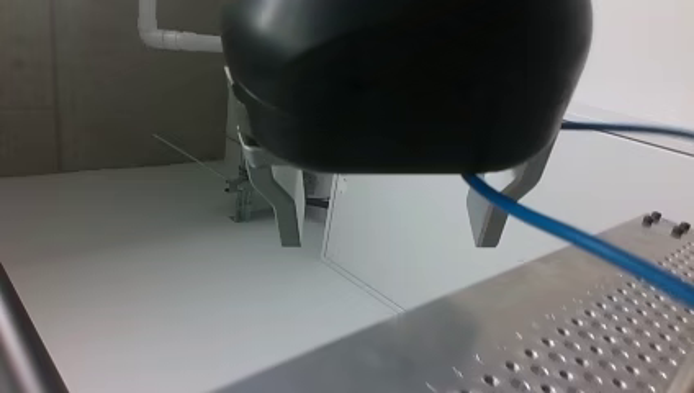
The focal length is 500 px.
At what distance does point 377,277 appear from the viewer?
5.103ft

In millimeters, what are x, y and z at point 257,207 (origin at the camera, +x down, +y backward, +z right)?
(-20, -2032, -388)

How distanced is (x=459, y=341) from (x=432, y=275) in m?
1.153

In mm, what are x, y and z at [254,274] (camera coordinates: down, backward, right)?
(199, -1594, -315)

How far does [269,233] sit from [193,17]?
1.046m

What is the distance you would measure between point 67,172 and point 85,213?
1.461ft

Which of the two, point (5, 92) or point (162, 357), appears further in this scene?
point (5, 92)

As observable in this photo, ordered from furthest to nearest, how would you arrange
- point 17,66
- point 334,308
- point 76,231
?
point 17,66
point 76,231
point 334,308

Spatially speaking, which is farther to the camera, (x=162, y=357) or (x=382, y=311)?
(x=382, y=311)

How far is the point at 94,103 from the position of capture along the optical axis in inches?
82.40

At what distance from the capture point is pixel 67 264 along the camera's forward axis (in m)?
1.478

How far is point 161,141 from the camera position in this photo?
7.676ft

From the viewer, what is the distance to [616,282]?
14.83 inches

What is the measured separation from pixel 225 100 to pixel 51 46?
77.9 cm

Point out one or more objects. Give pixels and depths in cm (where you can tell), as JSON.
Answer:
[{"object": "perforated table", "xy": [573, 344], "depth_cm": 28.4}, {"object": "blue cable", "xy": [573, 238]}]

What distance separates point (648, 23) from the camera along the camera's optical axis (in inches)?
39.86

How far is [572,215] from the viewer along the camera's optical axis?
109.7 centimetres

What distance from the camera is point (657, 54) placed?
1.008m
